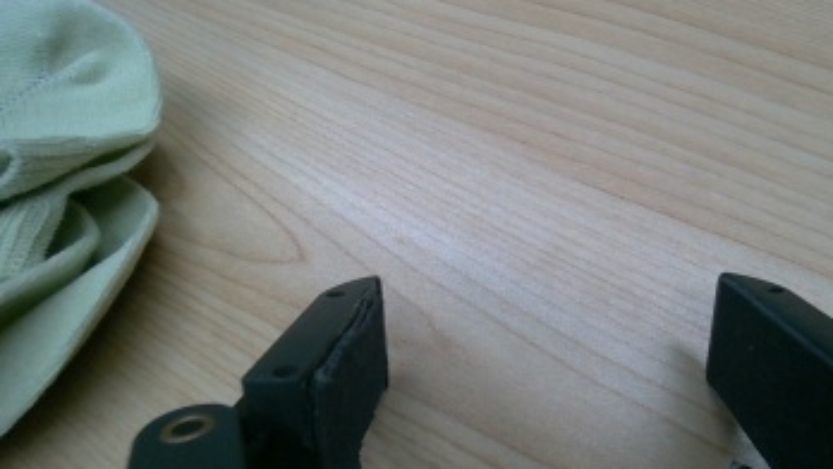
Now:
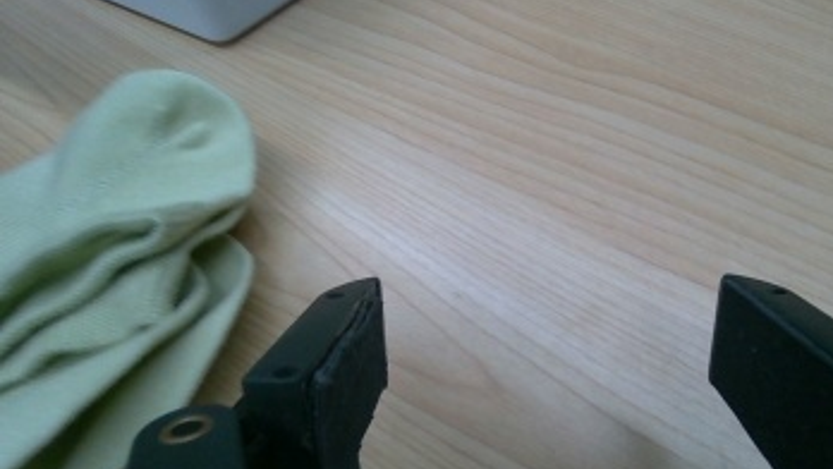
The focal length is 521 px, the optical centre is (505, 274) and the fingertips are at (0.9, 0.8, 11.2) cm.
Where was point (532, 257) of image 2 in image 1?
[486, 196]
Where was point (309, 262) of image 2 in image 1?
[233, 211]
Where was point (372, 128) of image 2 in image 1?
[308, 63]
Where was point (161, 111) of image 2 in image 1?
[42, 38]
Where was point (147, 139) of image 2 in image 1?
[28, 73]
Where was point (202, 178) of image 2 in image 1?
[97, 116]
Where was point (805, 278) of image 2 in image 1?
[795, 208]
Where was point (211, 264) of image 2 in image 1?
[108, 212]
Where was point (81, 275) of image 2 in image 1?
out of view
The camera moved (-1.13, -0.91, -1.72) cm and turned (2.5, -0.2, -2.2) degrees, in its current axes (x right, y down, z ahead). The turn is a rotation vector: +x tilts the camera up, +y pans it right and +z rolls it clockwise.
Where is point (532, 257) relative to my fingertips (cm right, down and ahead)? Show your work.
Match in image 1: (486, 196)
Lens distortion: small
With the camera's turn undone = (486, 196) rotated by (-2.5, 0.2, 2.2) degrees = (490, 218)
Disparity in x = 490 - 532 = -42 px
Pixels from centre = 490 - 505 = -15 px
Depth = (focal length * move right - pixels from centre * move ahead) / disparity = (521 * (-1.13) - (-15) * (-1.72)) / (-42) = (-588.73 - 25.8) / (-42) = -614.53 / (-42) = 14.6 cm
Right of the camera = (x - centre x) * depth / focal length = (532 - 505) * 14.6 / 521 = 0.8 cm
Down from the camera = (y - centre y) * depth / focal length = (257 - 274) * 14.6 / 521 = -0.5 cm
Offset = (right, down, depth) - fingertips = (0.8, -0.5, 14.6) - (0.9, 0.8, 11.2) = (-0.1, -1.3, 3.4) cm
Between the fingers? no
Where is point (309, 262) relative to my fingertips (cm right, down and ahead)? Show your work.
Match in image 1: (233, 211)
Lens distortion: small
With the camera's turn undone = (233, 211) rotated by (-2.5, 0.2, 2.2) degrees = (239, 224)
Disparity in x = 239 - 309 = -70 px
Pixels from centre = 239 - 505 = -266 px
Depth = (focal length * move right - pixels from centre * move ahead) / disparity = (521 * (-1.13) - (-266) * (-1.72)) / (-70) = (-588.73 - 457.52) / (-70) = -1046.25 / (-70) = 14.9 cm
Right of the camera = (x - centre x) * depth / focal length = (309 - 505) * 14.9 / 521 = -5.6 cm
Down from the camera = (y - centre y) * depth / focal length = (262 - 274) * 14.9 / 521 = -0.3 cm
Offset = (right, down, depth) - fingertips = (-5.6, -0.3, 14.9) - (0.9, 0.8, 11.2) = (-6.5, -1.1, 3.7) cm
Between the fingers? no
